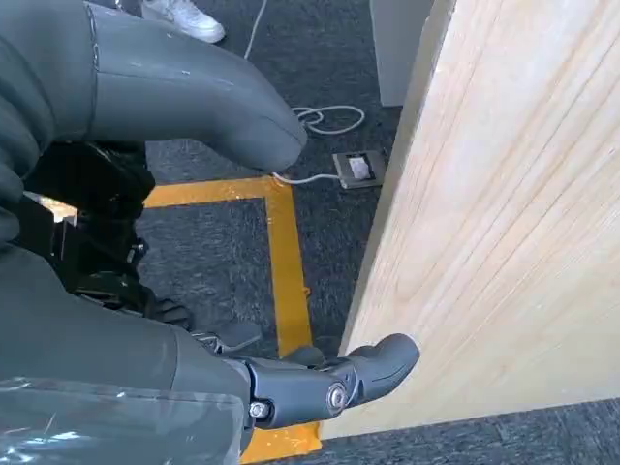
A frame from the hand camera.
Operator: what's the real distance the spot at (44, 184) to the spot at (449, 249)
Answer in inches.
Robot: roughly 14.0 in
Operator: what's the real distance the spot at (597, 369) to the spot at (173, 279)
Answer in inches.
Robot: roughly 26.8 in
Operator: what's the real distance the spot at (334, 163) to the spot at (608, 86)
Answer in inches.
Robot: roughly 32.7 in
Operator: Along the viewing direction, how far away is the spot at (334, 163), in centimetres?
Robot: roughly 97.8 cm
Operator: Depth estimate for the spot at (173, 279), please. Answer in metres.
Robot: roughly 0.790 m
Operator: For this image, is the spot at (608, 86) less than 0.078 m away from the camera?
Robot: no
